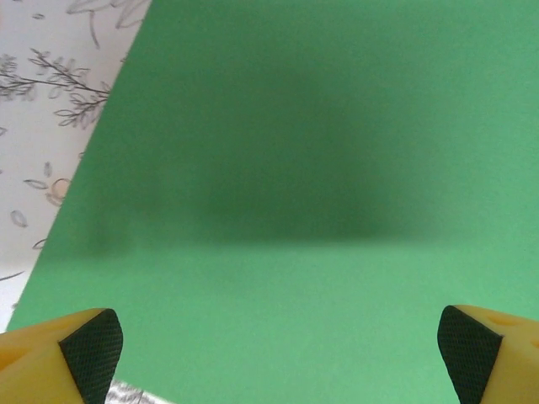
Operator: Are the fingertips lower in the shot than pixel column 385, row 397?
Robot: no
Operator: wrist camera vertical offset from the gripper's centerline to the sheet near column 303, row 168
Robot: up 3.1 centimeters
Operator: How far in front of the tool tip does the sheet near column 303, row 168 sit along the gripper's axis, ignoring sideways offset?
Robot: roughly 4.4 centimeters
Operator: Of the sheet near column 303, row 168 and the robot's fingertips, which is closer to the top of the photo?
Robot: the sheet near column 303, row 168
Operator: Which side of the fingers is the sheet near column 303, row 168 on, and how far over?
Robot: right 0.9 centimeters
